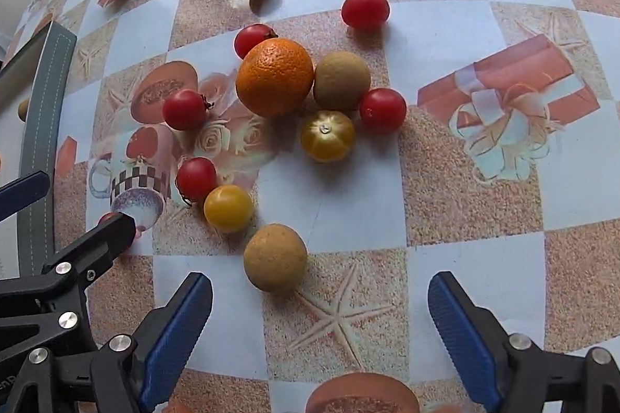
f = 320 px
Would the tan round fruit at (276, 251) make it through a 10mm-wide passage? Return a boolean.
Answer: false
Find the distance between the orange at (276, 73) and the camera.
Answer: 121mm
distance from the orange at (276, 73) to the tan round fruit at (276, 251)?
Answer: 70mm
